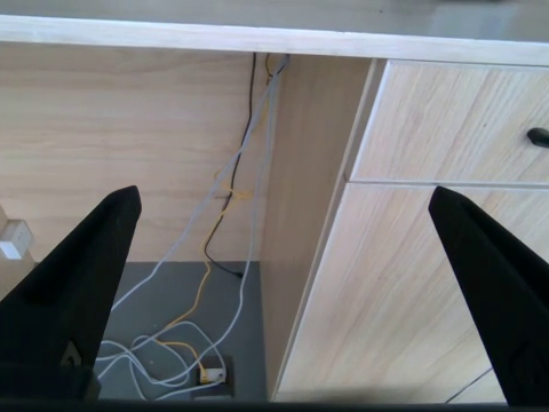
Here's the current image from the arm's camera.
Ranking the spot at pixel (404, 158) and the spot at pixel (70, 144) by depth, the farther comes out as the spot at pixel (70, 144).
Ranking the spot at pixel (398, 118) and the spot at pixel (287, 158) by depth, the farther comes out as the spot at pixel (287, 158).
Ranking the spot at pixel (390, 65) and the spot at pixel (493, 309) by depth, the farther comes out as the spot at pixel (390, 65).
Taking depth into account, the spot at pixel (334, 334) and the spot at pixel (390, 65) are 49.1cm apart.
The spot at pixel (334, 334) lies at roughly 66.5cm from the camera.
